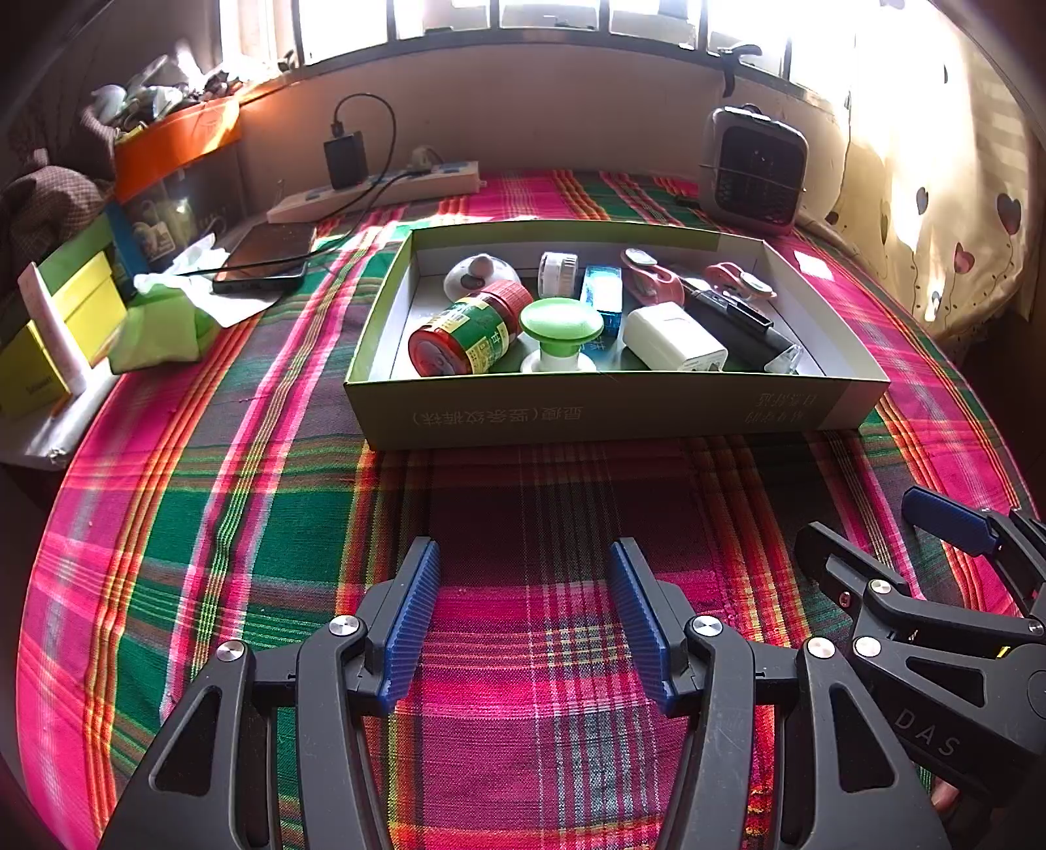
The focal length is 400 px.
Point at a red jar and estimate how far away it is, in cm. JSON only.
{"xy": [466, 337], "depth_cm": 14.9}
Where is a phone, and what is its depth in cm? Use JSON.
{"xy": [267, 240], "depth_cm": 27.7}
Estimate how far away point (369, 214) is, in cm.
35.2
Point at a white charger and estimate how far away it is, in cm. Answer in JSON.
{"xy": [670, 340], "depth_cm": 16.0}
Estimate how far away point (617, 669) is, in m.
0.102
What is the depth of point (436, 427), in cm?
14.1
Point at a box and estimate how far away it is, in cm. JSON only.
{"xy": [401, 408], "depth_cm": 13.2}
